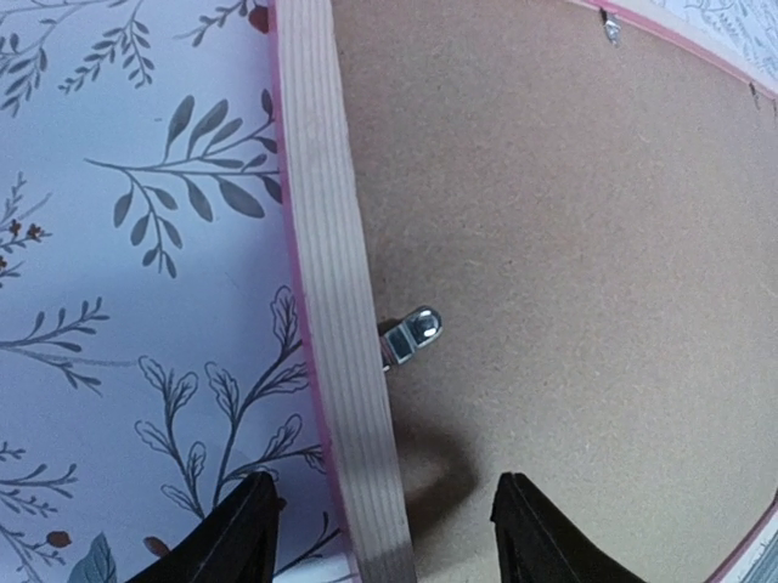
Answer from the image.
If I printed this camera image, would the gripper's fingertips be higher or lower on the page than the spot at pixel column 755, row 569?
Higher.
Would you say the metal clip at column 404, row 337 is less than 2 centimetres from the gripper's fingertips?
No.
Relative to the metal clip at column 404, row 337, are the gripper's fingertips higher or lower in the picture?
Lower.
